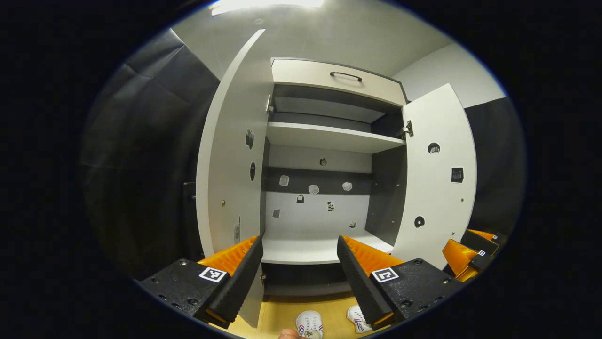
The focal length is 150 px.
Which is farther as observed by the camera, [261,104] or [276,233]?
[276,233]

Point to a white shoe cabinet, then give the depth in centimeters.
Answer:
[324,136], 48.6 centimeters

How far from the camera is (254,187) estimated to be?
322mm

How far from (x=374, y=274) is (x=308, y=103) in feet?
2.026

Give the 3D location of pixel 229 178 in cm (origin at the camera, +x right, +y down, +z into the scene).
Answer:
(-8.9, 0.8, 17.1)

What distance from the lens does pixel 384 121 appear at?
56.8cm

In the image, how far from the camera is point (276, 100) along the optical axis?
20.87 inches

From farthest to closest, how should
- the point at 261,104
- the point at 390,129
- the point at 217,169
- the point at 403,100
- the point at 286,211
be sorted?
1. the point at 286,211
2. the point at 390,129
3. the point at 403,100
4. the point at 261,104
5. the point at 217,169

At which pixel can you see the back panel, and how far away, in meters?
(312,188), 0.665 meters

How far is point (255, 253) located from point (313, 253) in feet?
1.364

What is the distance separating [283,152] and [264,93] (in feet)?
1.225

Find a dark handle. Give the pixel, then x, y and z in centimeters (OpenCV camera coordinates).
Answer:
(345, 76), at (15.9, -39.1, 41.5)

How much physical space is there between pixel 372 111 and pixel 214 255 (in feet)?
2.292

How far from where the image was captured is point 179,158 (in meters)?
0.547

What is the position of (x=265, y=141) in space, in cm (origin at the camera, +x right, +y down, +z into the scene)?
(-13.4, -13.5, 54.7)

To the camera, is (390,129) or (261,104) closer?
(261,104)

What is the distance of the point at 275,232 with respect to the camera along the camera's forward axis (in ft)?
2.059

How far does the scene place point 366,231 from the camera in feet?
2.080

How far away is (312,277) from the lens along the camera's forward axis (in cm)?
48.5

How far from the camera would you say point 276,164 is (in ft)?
2.156
